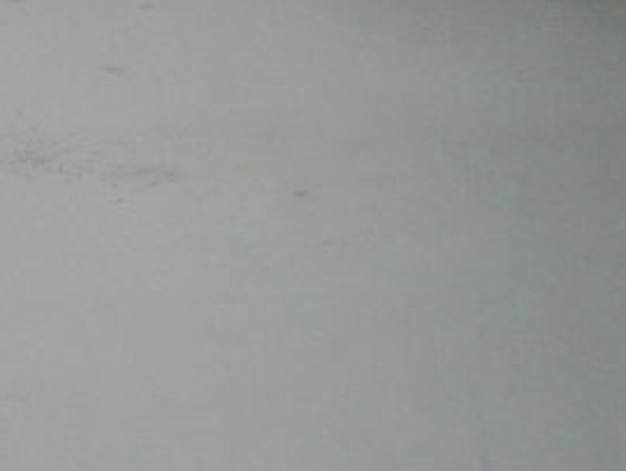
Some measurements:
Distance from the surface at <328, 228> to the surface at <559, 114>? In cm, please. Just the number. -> 69.6
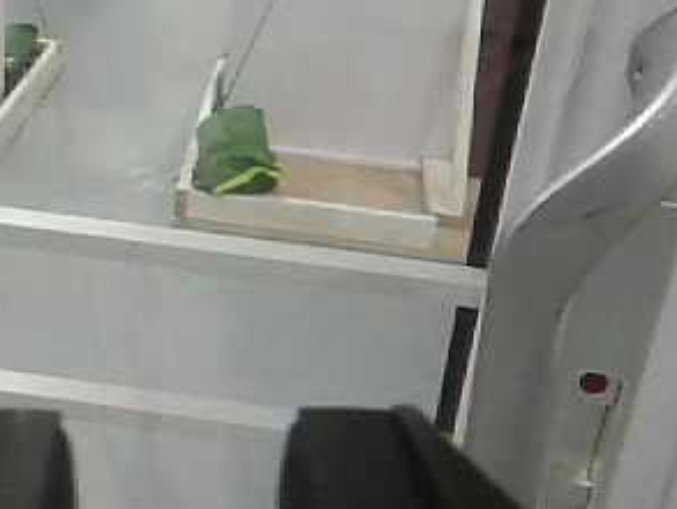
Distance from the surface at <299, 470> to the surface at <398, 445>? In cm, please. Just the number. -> 1.0
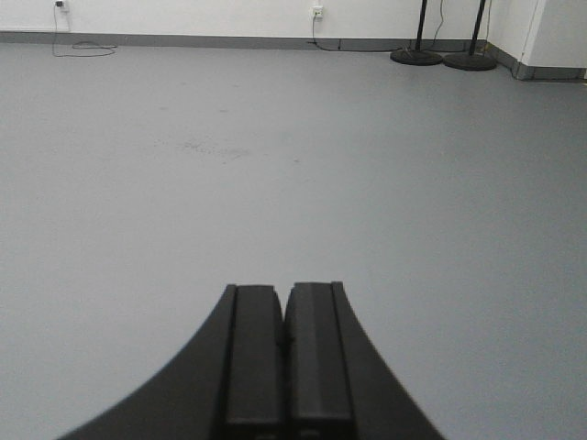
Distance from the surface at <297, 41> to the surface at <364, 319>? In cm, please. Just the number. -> 295.7
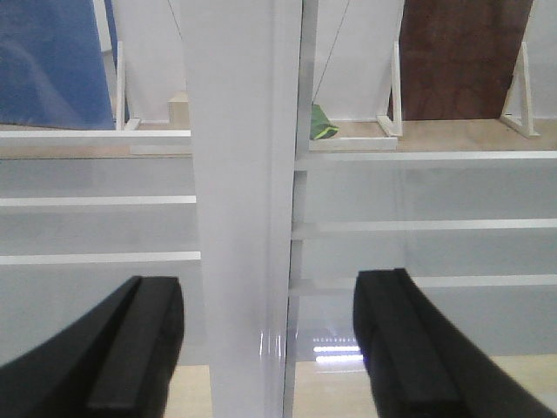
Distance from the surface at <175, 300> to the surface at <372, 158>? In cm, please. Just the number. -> 29.2
